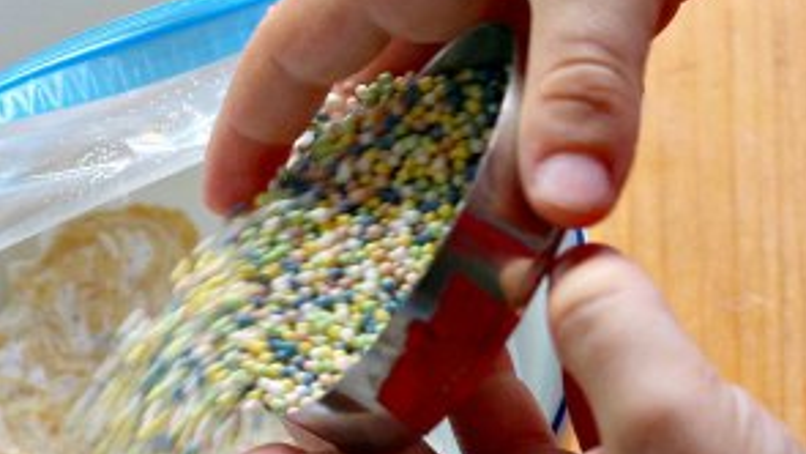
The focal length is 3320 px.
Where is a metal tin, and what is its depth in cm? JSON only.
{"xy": [446, 291], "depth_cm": 60.3}
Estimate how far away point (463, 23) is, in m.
0.661
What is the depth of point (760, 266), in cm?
76.9
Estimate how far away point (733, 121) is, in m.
0.782
